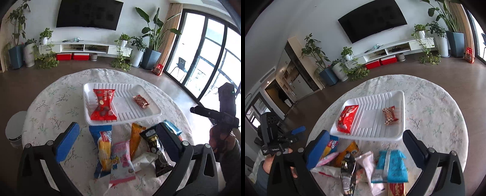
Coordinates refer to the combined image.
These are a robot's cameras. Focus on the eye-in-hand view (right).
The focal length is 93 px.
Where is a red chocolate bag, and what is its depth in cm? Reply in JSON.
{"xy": [347, 118], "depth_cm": 32.8}
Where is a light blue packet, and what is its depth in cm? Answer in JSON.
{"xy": [391, 164], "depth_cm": 15.9}
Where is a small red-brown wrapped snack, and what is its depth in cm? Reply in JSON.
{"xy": [389, 115], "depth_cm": 28.6}
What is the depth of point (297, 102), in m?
3.924
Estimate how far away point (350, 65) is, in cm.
200.8
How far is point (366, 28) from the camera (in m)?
1.489
